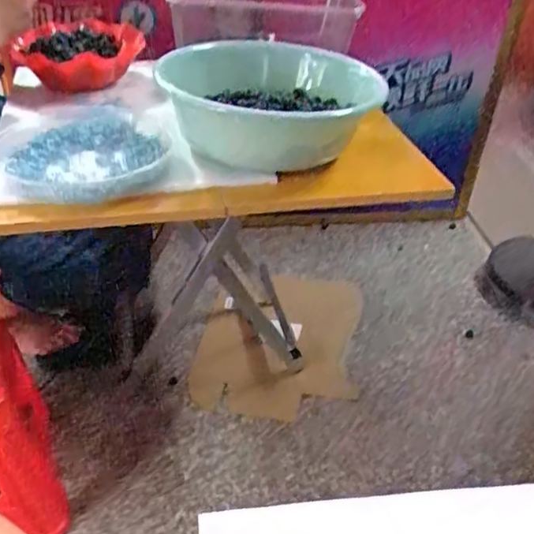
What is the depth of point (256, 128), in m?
0.799
